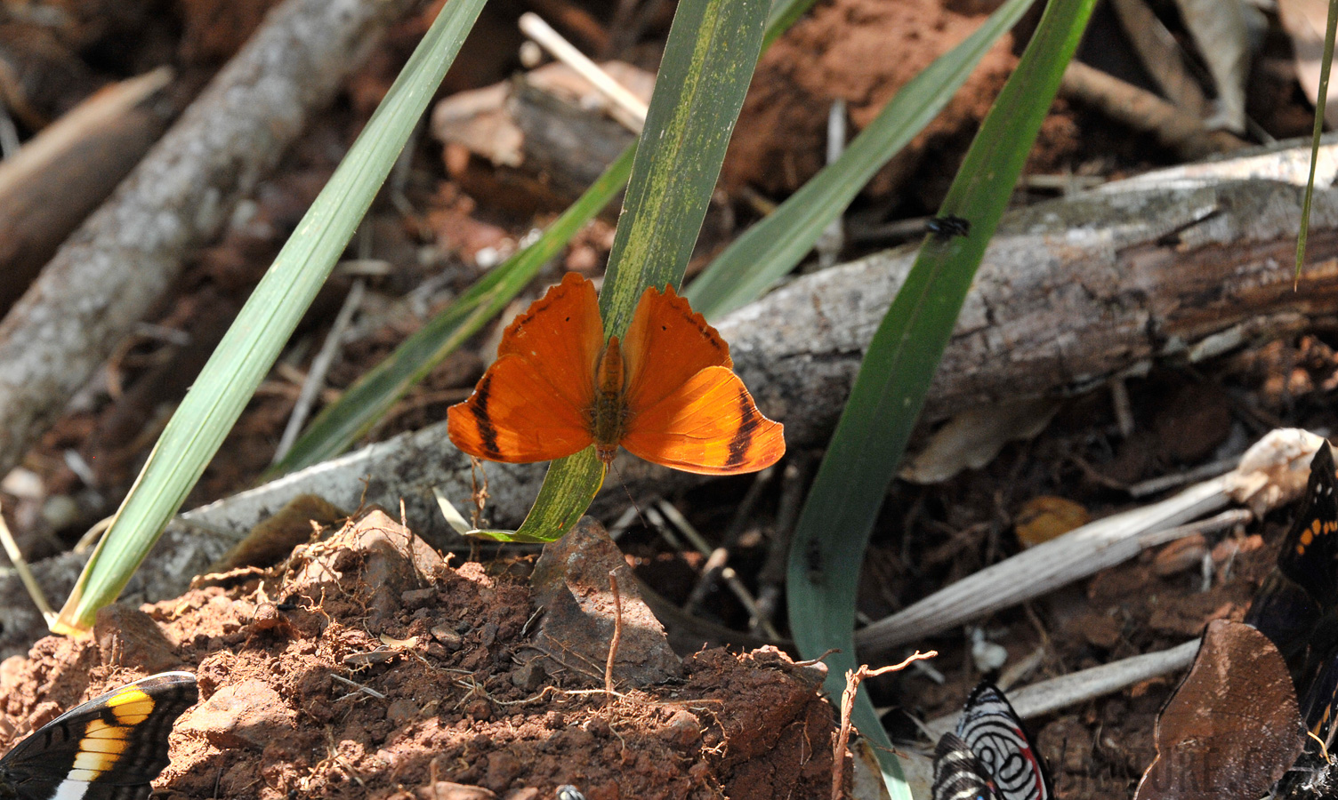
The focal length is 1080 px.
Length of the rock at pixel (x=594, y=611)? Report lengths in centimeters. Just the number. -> 2.6
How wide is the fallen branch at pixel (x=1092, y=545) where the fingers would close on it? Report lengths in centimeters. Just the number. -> 0.9
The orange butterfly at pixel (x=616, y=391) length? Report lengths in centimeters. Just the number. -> 4.6
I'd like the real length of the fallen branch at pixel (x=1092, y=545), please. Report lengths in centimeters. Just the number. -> 9.7
